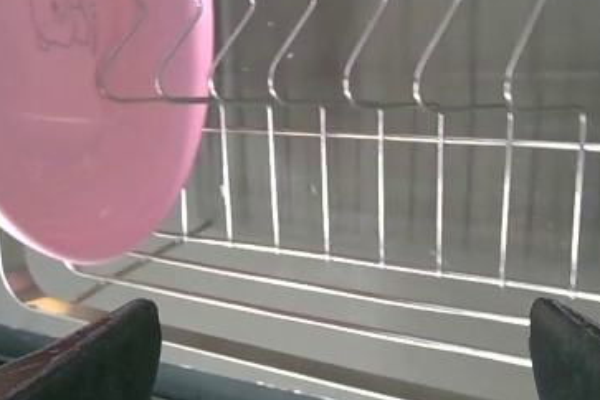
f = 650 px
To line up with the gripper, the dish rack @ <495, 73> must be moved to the left in this image.
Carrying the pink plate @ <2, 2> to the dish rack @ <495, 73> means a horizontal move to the right in the frame.
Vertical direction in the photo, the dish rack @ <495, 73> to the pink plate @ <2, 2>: up.
